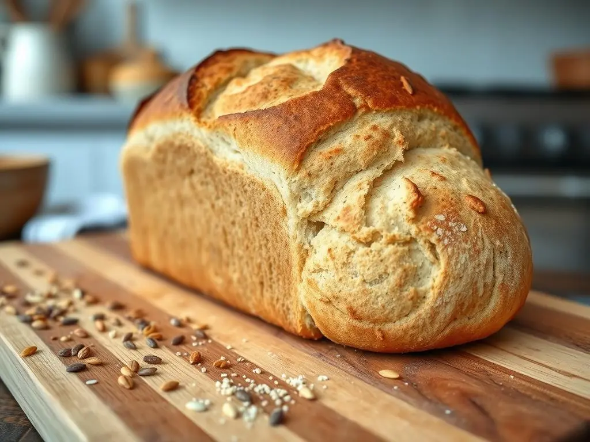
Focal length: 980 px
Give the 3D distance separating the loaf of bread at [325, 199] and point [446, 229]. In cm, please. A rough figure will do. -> The distance is about 6 centimetres.
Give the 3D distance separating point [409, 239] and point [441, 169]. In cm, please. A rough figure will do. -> The distance is about 5 centimetres.
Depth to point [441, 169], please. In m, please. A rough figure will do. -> Looks like 0.48 metres.
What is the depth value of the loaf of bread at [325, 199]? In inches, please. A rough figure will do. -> Somewhere near 18 inches.
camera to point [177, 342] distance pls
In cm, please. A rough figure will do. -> That's 49 centimetres.
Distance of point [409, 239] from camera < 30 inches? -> Yes.
